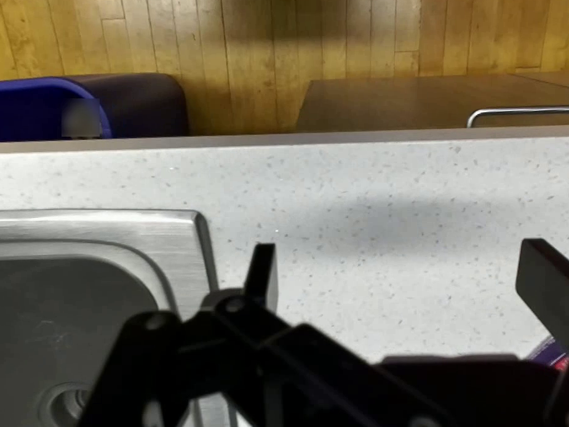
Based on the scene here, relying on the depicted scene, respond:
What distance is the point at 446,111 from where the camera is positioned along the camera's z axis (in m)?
0.760

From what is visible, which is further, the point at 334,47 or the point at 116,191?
the point at 334,47

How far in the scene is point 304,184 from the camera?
0.972 ft

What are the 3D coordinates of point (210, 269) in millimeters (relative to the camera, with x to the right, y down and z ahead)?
(-52, 39, 323)

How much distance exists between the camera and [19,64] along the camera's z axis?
45.98 inches

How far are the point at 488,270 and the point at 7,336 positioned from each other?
51.6cm

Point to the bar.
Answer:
(548,351)

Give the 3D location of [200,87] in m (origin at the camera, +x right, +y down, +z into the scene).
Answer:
(-0.210, -0.320, 1.147)

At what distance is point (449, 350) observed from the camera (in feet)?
1.101

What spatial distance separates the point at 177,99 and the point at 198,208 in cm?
84.6

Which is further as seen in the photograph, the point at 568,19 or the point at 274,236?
the point at 568,19

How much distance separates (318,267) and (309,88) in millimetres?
791

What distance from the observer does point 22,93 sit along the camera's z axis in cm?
78.1

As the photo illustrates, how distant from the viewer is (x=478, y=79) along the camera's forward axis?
101.2 cm

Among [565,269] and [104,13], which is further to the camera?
[104,13]

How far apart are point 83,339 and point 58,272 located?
88 millimetres

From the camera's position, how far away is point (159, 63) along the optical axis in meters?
1.134

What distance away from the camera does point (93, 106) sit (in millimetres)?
656
